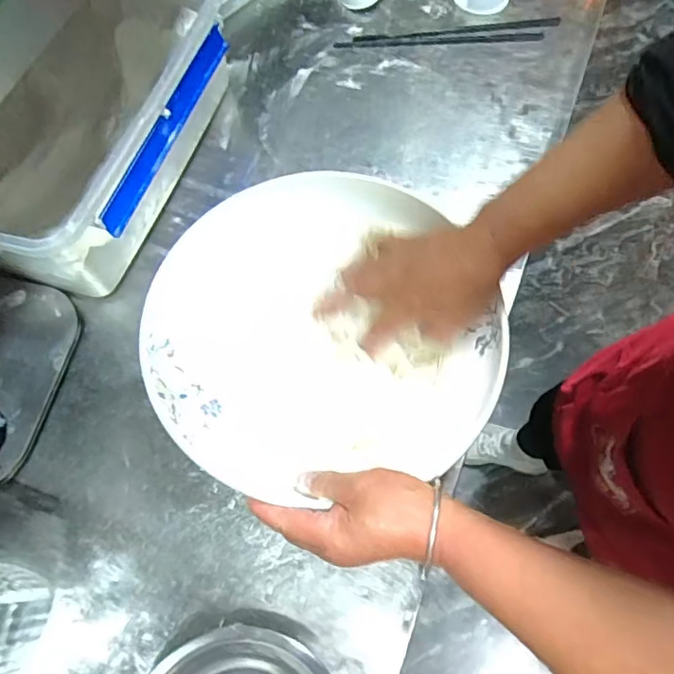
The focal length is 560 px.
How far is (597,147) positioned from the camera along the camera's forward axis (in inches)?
15.05

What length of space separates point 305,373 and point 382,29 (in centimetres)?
47.3

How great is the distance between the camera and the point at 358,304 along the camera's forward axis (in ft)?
1.636

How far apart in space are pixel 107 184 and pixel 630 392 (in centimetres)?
58.2

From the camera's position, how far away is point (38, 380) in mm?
531

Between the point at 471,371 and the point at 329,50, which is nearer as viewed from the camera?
the point at 471,371

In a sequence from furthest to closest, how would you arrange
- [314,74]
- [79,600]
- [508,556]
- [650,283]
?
[650,283]
[314,74]
[79,600]
[508,556]

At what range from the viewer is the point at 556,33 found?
702 mm

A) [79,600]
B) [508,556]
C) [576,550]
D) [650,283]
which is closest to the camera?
[508,556]

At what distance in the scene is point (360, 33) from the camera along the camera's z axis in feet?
2.319

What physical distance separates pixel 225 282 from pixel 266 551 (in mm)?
243

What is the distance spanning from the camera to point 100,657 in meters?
0.462

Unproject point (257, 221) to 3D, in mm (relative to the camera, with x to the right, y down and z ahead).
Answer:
(-74, -107, 518)

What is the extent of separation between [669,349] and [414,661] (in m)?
0.849

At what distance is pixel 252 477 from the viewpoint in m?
0.442

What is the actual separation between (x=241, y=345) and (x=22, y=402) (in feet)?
0.698

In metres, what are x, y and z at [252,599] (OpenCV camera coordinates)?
(-0.072, 0.222, 0.473)

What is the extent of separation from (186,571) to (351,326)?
257mm

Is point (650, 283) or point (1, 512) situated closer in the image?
point (1, 512)

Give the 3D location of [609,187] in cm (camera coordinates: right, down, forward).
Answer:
(19.0, -10.4, 39.0)

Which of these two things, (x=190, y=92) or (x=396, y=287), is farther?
(x=190, y=92)

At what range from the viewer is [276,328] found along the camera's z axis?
533 mm

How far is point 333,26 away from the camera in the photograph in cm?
71.6
